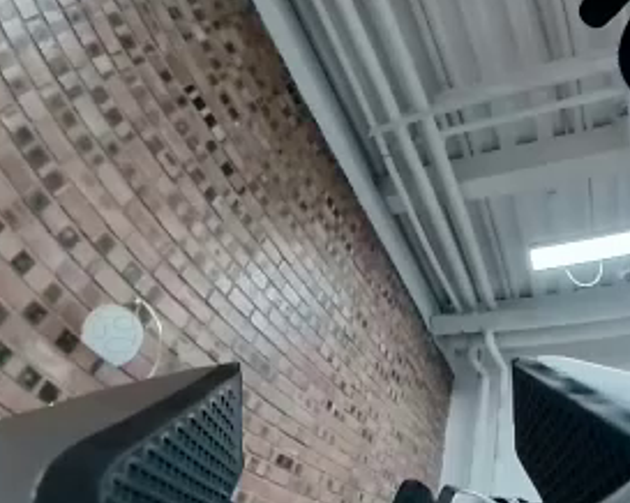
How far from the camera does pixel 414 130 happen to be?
72.74 inches

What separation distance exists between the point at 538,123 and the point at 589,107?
13.69 inches

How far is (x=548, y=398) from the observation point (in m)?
0.086

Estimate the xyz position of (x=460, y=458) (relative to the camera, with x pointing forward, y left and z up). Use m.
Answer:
(2.727, -1.177, -1.849)

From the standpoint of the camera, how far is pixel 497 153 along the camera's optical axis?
6.804 ft

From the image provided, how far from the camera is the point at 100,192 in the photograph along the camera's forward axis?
2.855 feet

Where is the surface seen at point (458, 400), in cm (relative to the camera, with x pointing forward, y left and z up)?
(309.9, -130.3, -146.8)

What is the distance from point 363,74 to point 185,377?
1.831 m

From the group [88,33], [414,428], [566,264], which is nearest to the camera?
[88,33]

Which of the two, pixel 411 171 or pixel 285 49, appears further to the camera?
pixel 411 171

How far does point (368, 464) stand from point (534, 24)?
263.7 centimetres

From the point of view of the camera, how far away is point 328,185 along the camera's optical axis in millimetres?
1795

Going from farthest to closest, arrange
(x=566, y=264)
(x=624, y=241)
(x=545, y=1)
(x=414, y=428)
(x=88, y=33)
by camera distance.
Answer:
(x=414, y=428) → (x=566, y=264) → (x=624, y=241) → (x=545, y=1) → (x=88, y=33)

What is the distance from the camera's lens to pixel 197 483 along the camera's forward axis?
8.8 cm

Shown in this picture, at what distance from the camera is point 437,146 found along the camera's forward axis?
1748 millimetres

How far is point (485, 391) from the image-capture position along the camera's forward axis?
9.172 feet

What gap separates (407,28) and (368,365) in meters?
1.978

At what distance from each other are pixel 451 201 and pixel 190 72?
1.590 m

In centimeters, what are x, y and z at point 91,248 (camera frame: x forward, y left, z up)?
(84.9, 56.9, -0.7)

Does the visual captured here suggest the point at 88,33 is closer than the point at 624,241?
Yes

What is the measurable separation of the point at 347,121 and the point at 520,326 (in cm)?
219.7

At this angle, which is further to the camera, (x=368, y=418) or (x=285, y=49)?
(x=368, y=418)

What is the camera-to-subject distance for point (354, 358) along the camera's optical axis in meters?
1.827
